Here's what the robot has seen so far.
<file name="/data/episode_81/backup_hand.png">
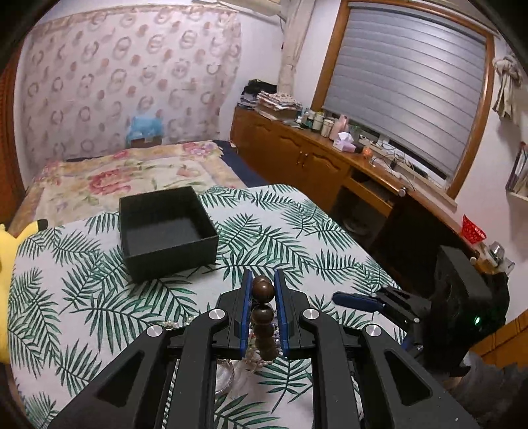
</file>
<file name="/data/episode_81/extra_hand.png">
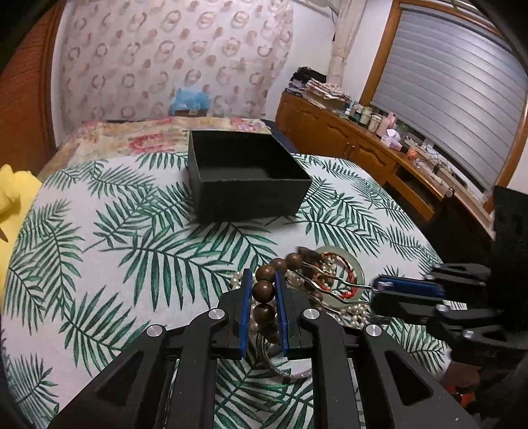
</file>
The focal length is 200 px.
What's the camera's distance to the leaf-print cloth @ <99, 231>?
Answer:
167mm.
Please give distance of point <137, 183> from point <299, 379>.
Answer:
291mm.
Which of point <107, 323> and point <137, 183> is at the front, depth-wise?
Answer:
Point <107, 323>.
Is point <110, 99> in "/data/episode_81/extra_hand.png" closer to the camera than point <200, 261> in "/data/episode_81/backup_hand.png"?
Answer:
No.
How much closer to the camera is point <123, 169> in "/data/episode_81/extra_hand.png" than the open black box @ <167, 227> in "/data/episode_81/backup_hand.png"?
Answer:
70mm.
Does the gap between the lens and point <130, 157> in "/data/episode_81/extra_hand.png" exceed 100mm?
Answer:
Yes.
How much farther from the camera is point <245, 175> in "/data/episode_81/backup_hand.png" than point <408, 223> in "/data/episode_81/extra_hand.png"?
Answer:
836mm.
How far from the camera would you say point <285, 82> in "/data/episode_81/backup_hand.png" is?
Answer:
1753mm.
